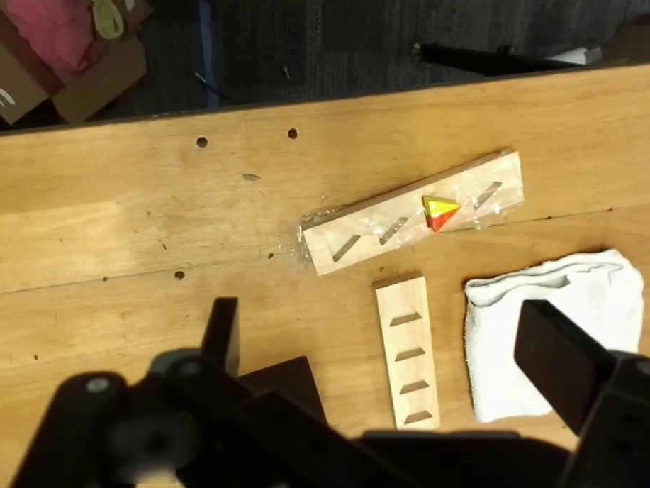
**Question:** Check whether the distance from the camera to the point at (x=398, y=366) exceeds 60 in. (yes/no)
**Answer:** no

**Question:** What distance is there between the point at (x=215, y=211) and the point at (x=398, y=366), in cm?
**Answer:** Somewhere around 27.0 cm.

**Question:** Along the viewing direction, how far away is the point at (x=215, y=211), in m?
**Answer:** 0.474 m, roughly.

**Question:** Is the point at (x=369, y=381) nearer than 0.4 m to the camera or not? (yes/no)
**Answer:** no

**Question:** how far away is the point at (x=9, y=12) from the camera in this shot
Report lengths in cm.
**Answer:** 98.6 cm, roughly.

